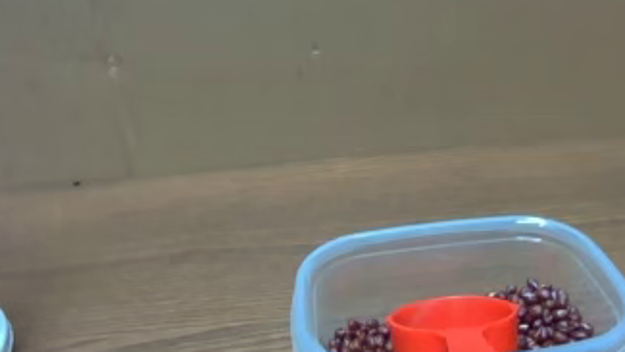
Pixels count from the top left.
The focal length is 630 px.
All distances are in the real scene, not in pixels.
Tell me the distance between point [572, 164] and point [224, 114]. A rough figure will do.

13 inches.

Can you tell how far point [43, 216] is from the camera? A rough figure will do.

23 inches.

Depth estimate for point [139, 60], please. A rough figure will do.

23 inches.

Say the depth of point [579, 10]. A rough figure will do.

22 inches.

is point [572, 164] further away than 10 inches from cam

Yes.

